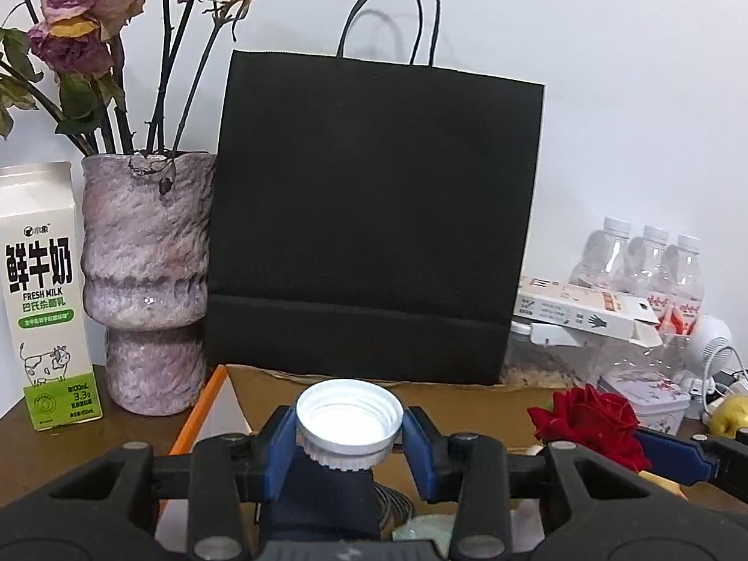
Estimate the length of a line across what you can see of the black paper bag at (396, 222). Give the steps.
Real size ≈ 25.0 cm
Edges: (212, 205), (527, 235)
Size in pixels = √((527 - 212)² + (235 - 205)²) = 316 px
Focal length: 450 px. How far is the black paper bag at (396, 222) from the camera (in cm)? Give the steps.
Distance = focal length · real size / size in pixels = 450 · 25.0 / 316 = 35.6 cm
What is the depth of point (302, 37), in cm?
39.1
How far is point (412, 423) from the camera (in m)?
0.134
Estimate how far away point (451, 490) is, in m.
0.102
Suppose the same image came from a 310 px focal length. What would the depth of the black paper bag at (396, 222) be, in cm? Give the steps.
Distance = focal length · real size / size in pixels = 310 · 25.0 / 316 = 24.5 cm
